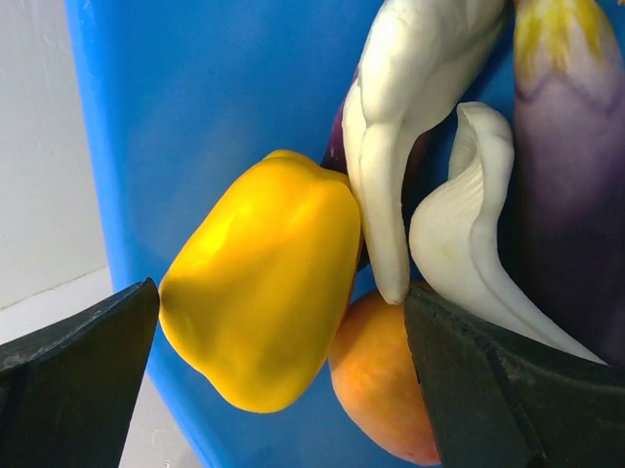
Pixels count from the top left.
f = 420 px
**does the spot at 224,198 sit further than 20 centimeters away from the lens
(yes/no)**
no

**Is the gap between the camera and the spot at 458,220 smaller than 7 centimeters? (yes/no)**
no

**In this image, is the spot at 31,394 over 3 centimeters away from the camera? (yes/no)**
yes

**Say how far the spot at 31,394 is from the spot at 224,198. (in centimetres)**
I'd say 8.2 centimeters.

